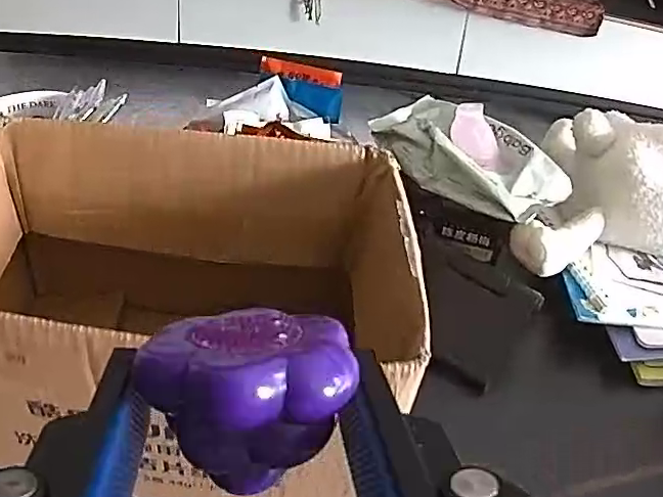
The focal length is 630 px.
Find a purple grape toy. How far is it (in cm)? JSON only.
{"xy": [252, 387], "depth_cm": 9.4}
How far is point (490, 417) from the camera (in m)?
0.371
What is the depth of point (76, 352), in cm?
24.0
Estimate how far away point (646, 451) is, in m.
0.338
